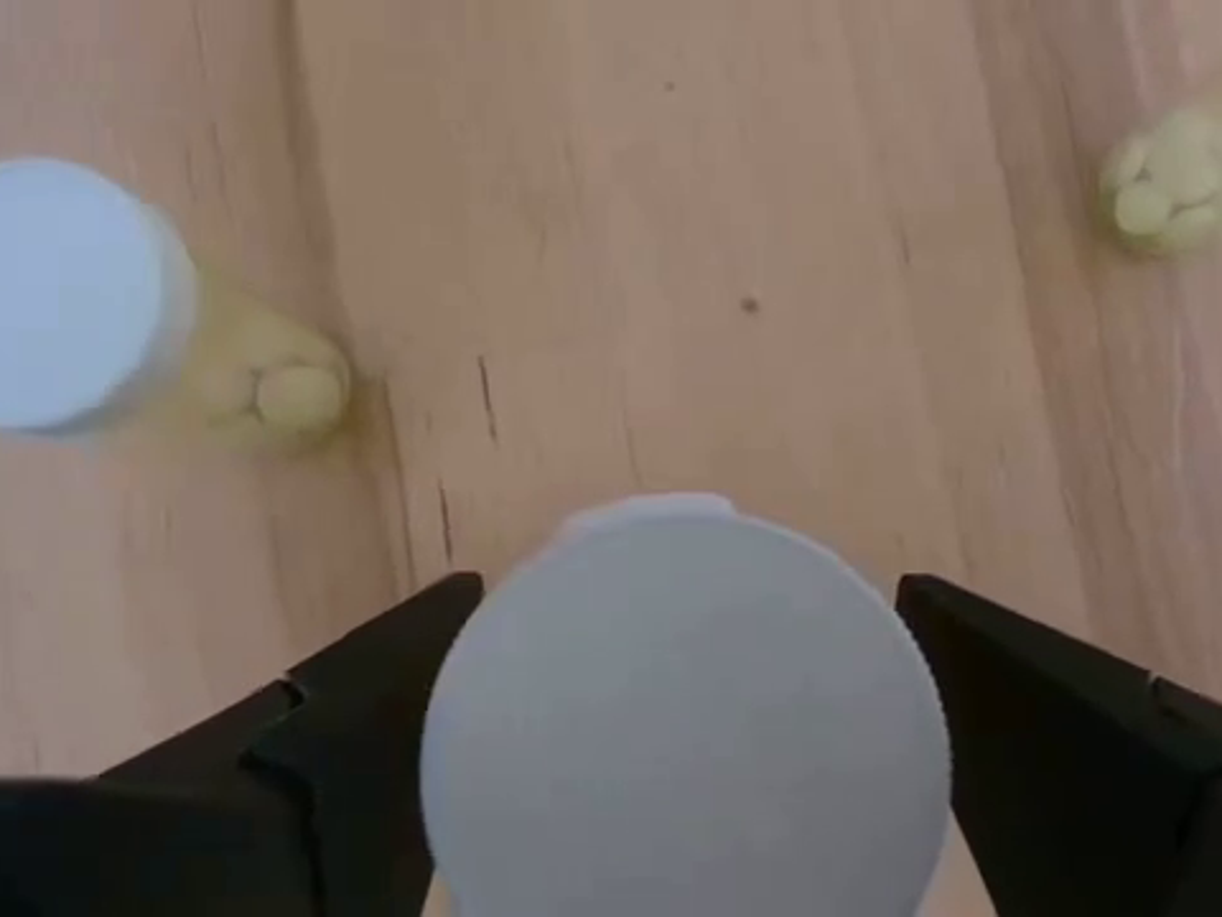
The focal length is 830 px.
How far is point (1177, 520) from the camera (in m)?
0.14
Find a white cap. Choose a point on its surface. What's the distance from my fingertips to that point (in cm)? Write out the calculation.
Where the fingertips would meet: pixel (704, 607), depth ≈ 10.9 cm
White cap: pixel (44, 284), depth ≈ 7.7 cm
Forward = object depth - fingertip depth = 7.7 - 10.9 = -3.2 cm
Right of the fingertips ≈ -6.5 cm
Down from the fingertips ≈ -3.6 cm
Total distance = sqrt(forward^2 + right^2 + down^2) = sqrt((-3.2)^2 + (-6.5)^2 + (-3.6)^2) = 8.1 cm
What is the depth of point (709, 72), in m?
0.14
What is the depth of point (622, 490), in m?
0.14
